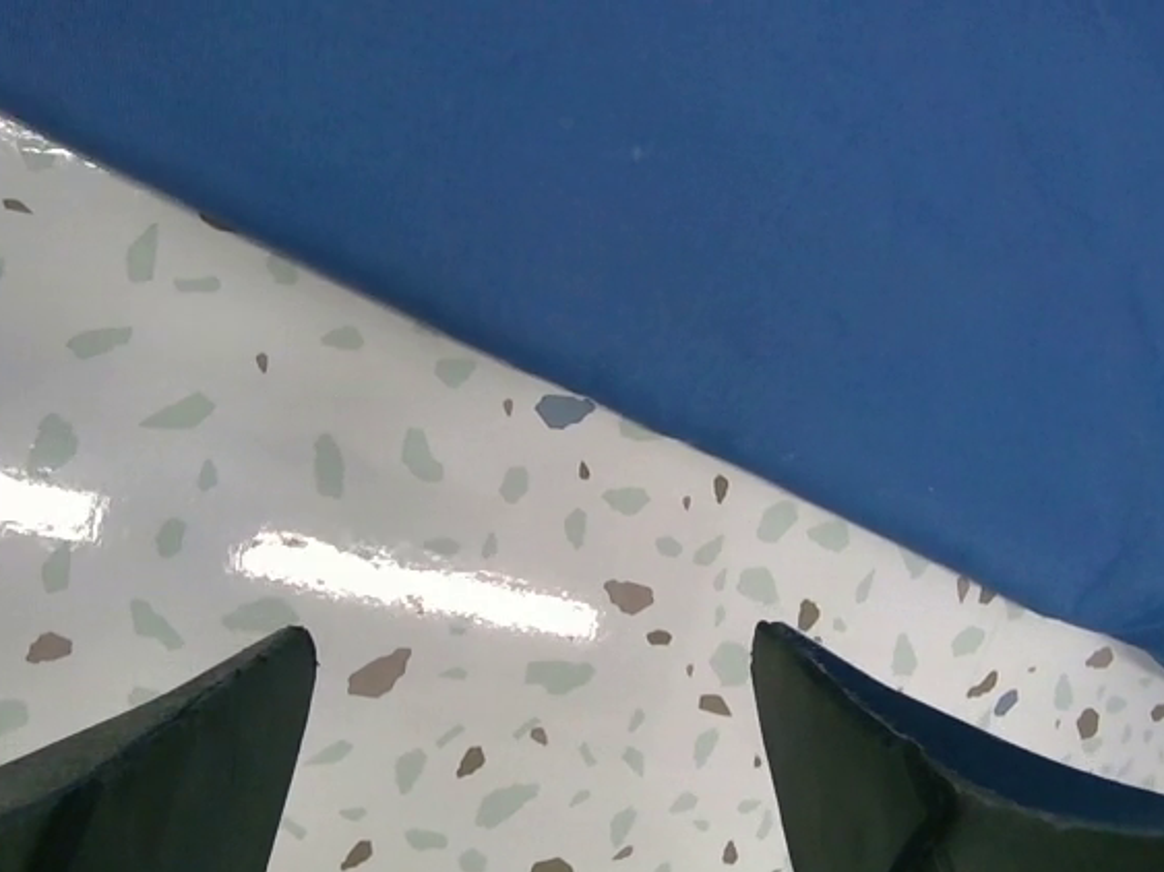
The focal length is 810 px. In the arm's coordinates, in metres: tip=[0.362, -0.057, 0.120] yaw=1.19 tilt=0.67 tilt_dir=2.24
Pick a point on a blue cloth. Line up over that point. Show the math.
Blue cloth: at (887, 253)
Spot straight below the gripper: (416, 493)
Gap right in the image: about 0.167 m
Gap up in the image: about 0.073 m
Image right, in the arm's axes = (cos(yaw), sin(yaw)) = (cos(1.19), sin(1.19)) = (0.372, 0.928)
Image up, in the arm's axes = (-sin(yaw), cos(yaw)) = (-0.928, 0.372)
Move = gap right * image right + gap up * image up = 0.167 * (0.372, 0.928) + 0.073 * (-0.928, 0.372) = (-0.006, 0.182) m
New position = tip + move = (0.362, -0.057) + (-0.006, 0.182) = (0.356, 0.125) m
Length of the move = sqrt((-0.006)^2 + 0.182^2) = 0.182 m
Already lined up (within 0.02 m)? 0.182 >= 0.02, so no
